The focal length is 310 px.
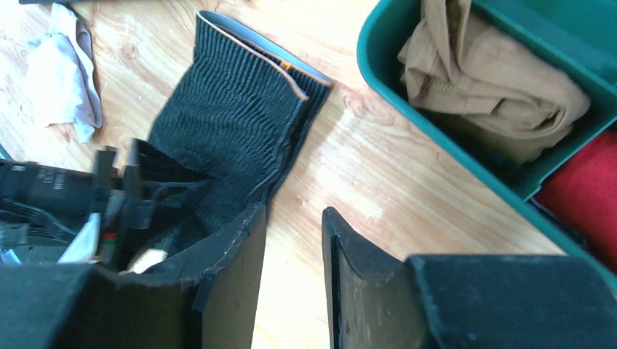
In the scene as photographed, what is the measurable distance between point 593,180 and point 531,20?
115 mm

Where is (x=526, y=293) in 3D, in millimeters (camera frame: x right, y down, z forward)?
(22, 12, 31)

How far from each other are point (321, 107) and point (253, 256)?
178 mm

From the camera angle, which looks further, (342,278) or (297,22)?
(297,22)

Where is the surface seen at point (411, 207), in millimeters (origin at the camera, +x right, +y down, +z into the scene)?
(82, 27, 241)

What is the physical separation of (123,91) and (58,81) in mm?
112

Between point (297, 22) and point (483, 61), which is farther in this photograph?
point (297, 22)

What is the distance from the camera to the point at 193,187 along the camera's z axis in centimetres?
30.0

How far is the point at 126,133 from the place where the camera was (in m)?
0.38

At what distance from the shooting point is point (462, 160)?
14.8 cm

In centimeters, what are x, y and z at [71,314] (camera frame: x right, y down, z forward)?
(-2.4, 1.5, 3.2)

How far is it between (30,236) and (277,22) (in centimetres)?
25.2

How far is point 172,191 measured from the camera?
10.53 inches

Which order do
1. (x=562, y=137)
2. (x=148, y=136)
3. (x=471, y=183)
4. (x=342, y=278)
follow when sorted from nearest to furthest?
(x=342, y=278), (x=562, y=137), (x=471, y=183), (x=148, y=136)

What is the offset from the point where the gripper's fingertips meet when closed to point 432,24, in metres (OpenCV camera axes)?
(0.071, -0.094, 0.010)

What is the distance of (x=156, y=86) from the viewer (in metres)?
0.35

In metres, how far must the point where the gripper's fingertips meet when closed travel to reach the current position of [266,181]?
0.14

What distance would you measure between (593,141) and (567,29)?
9.0cm

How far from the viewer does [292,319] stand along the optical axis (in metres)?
0.29

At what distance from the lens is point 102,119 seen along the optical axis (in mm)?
401

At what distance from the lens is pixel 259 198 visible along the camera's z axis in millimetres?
295

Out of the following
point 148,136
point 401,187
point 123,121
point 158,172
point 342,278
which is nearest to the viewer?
point 342,278

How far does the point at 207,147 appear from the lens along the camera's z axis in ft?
1.04

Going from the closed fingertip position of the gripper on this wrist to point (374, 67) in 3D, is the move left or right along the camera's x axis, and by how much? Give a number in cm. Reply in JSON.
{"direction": "right", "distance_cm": 4.5}

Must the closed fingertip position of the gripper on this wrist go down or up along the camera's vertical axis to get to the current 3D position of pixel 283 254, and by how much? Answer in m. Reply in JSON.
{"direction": "down", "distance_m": 0.059}

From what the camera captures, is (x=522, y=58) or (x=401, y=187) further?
(x=401, y=187)

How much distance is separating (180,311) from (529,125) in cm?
16.9
